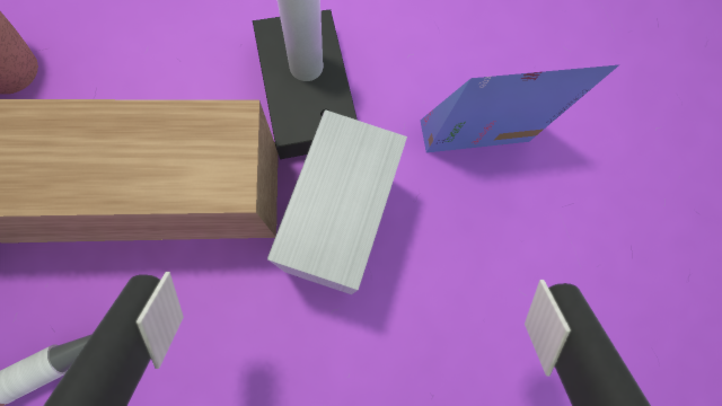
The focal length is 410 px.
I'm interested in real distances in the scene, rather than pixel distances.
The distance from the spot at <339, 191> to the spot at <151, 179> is 7.4 cm.
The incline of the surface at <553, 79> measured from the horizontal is 90 degrees.
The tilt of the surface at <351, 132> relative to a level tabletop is 0 degrees.
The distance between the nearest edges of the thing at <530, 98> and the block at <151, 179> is 8.4 cm.
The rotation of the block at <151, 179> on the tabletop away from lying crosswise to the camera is 2 degrees.
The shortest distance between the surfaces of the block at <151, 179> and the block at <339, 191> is 1.0 cm.
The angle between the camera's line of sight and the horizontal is 75 degrees.
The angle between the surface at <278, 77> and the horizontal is 0 degrees.
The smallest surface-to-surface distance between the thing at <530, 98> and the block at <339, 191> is 2.7 cm.
